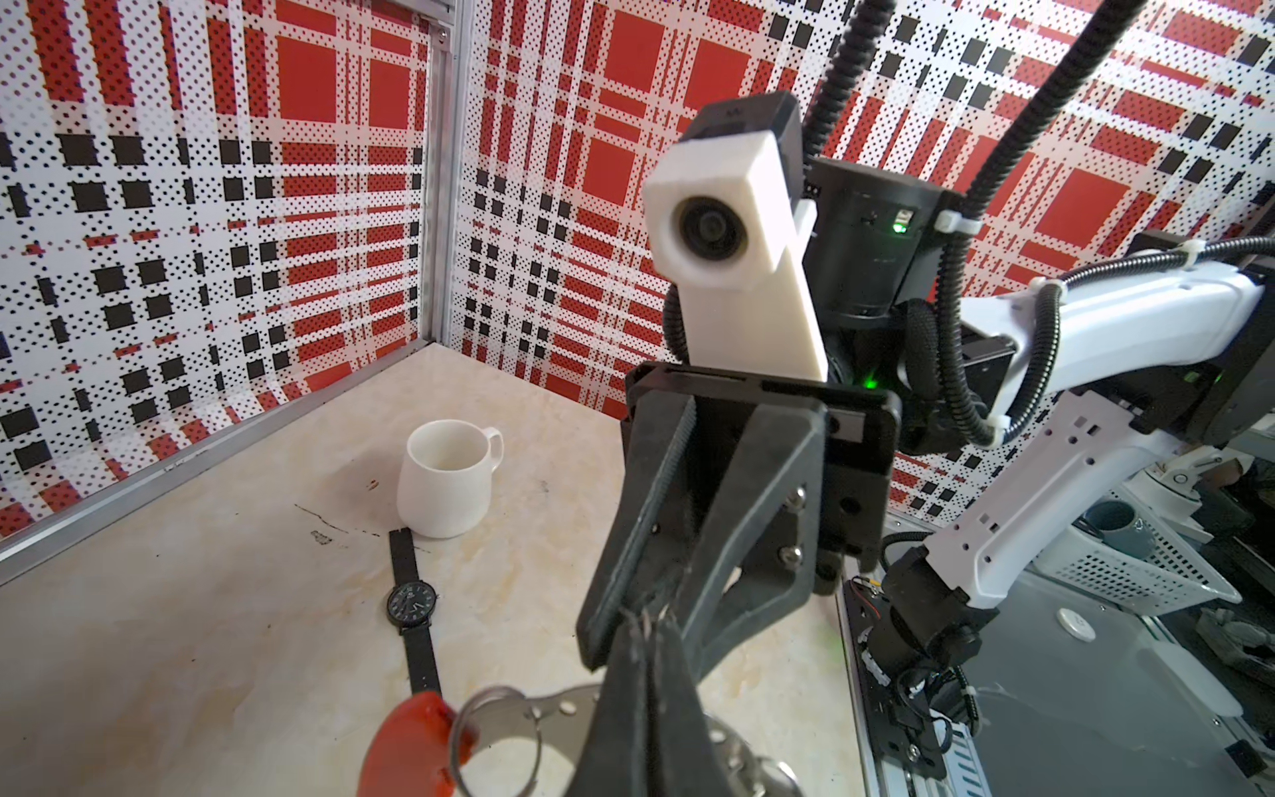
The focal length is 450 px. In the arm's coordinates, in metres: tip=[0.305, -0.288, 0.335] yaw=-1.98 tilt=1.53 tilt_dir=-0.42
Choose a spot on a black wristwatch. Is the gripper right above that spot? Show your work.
Black wristwatch: at (414, 606)
Going straight down, the gripper lands: below the image
Gap right in the image ~ -0.131 m
Gap up in the image ~ 0.212 m
Image right, in the arm's axes = (cos(yaw), sin(yaw)) = (cos(-1.98), sin(-1.98)) = (-0.398, -0.917)
Image up, in the arm's axes = (-sin(yaw), cos(yaw)) = (0.917, -0.398)
Move = gap right * image right + gap up * image up = -0.131 * (-0.398, -0.917) + 0.212 * (0.917, -0.398) = (0.247, 0.036) m
Target = tip + move = (0.305, -0.288) + (0.247, 0.036) = (0.552, -0.252) m
Distance to move = sqrt(0.247**2 + 0.036**2) = 0.250 m
Lined up (within 0.02 m)? 0.250 >= 0.02, so no
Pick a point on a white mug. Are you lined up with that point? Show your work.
White mug: at (448, 483)
Going straight down, the gripper lands: below the image
Gap right in the image ~ -0.133 m
Gap up in the image ~ 0.289 m
Image right, in the arm's axes = (cos(yaw), sin(yaw)) = (cos(-1.98), sin(-1.98)) = (-0.398, -0.917)
Image up, in the arm's axes = (-sin(yaw), cos(yaw)) = (0.917, -0.398)
Move = gap right * image right + gap up * image up = -0.133 * (-0.398, -0.917) + 0.289 * (0.917, -0.398) = (0.318, 0.007) m
Target = tip + move = (0.305, -0.288) + (0.318, 0.007) = (0.623, -0.281) m
Distance to move = sqrt(0.318**2 + 0.007**2) = 0.318 m
Lined up (within 0.02 m)? 0.318 >= 0.02, so no
